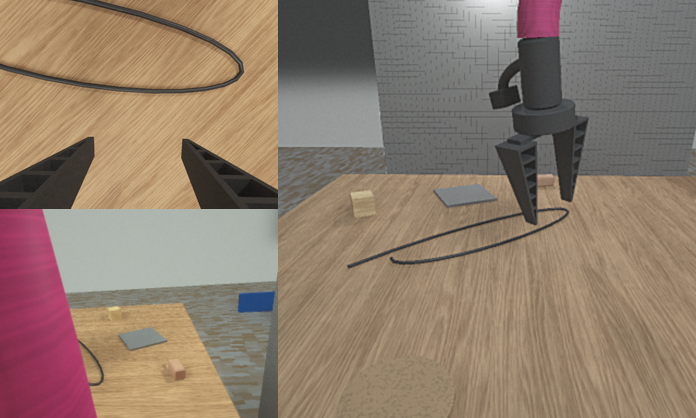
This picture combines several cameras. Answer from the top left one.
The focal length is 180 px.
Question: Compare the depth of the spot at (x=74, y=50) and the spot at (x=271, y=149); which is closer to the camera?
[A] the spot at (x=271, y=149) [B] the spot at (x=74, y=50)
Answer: [B]

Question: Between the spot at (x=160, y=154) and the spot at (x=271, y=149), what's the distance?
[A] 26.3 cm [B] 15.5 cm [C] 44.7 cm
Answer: [B]

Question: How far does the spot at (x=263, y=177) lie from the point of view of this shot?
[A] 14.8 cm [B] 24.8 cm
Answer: [B]

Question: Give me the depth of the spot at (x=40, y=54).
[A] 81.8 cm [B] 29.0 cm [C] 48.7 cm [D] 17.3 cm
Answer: [D]

